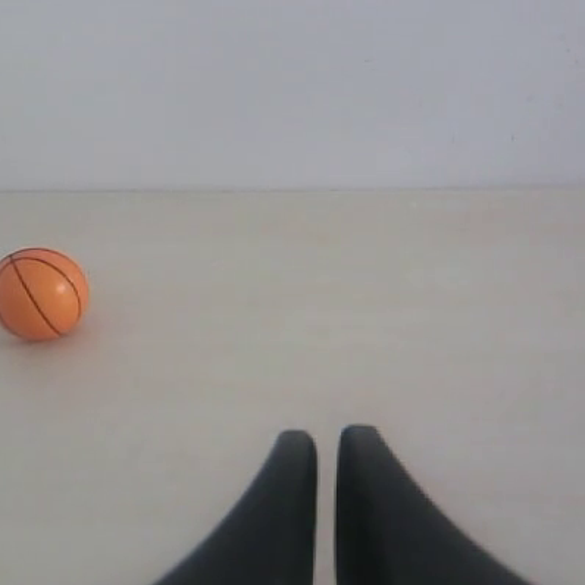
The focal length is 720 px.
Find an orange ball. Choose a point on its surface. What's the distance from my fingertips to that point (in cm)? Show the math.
Where the fingertips would meet: at (336, 513), depth: about 12.0 cm
Orange ball: at (37, 294), depth: about 45.9 cm
Forward = object depth - fingertip depth = 45.9 - 12.0 = 33.9 cm
Right of the fingertips: about -18.4 cm
Down from the fingertips: about -4.8 cm
Total distance = sqrt(forward^2 + right^2 + down^2) = sqrt(33.9^2 + (-18.4)^2 + (-4.8)^2) = 38.9 cm
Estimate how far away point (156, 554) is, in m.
0.34
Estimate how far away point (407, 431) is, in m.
0.41
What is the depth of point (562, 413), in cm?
41.8
